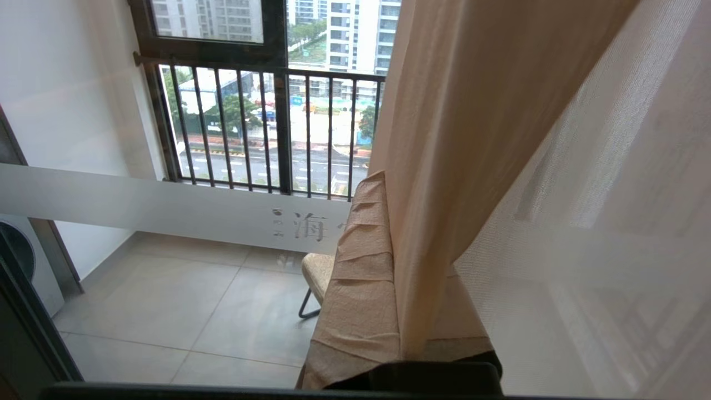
* **pixel (172,365) vs pixel (181,303) closest:** pixel (172,365)
* **pixel (183,297) vs pixel (144,363) nearer camera:** pixel (144,363)
* **distance from camera to pixel (106,309):** 151 cm
* **sensor-to-pixel (141,361) distance:** 134 cm
* **pixel (168,336) depth estimate:** 142 cm
* **pixel (181,303) ↔ pixel (183,297) distance:** 3 cm
